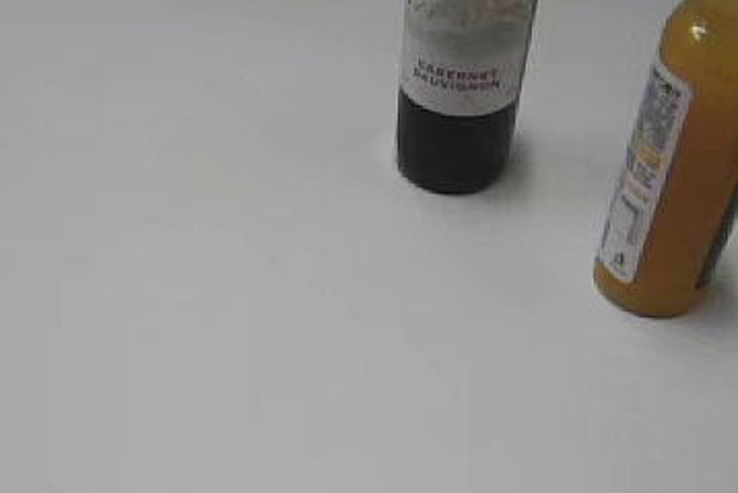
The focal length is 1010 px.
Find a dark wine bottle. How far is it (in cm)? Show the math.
Position in the image: (477, 54)
Endpoints: (402, 54), (523, 67)
Apparent size = sqrt((523 - 402)^2 + (67 - 54)^2) = 122 px
True size ≈ 5.9 cm
Distance = focal length * true size / apparent size = 1010 * 5.9 / 122 = 48.8 cm
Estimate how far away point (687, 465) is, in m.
0.419
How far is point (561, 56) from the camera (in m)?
0.617
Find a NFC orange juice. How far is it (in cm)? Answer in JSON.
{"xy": [697, 137], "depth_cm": 40.3}
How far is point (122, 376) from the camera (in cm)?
45.8
